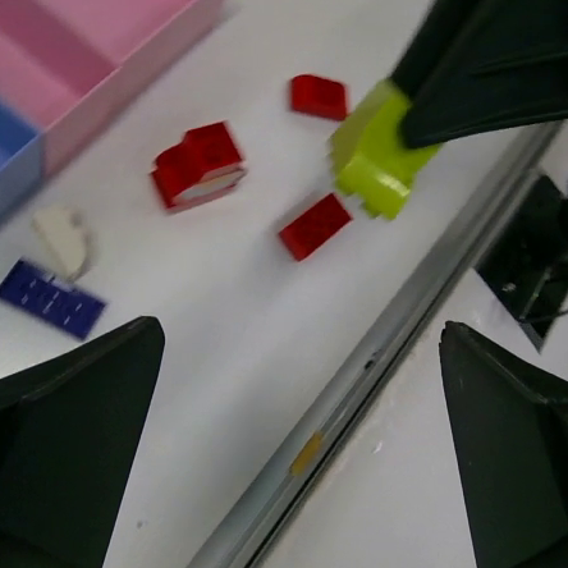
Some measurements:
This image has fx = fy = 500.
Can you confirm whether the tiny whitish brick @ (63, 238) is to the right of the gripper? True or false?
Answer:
False.
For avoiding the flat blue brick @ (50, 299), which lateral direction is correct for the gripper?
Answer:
right
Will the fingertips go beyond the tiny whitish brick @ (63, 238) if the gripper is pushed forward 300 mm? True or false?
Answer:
True.
